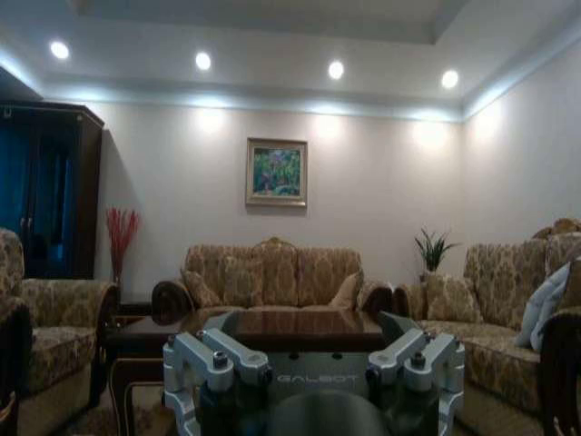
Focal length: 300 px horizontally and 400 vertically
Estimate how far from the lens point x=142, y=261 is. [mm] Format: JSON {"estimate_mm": 3540}
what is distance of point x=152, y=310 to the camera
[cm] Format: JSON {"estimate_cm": 263.5}
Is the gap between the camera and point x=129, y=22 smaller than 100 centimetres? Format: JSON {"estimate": false}
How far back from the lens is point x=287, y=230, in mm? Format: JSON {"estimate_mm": 3748}
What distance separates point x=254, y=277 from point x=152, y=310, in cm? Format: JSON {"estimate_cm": 103.9}
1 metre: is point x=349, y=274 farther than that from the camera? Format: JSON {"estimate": true}
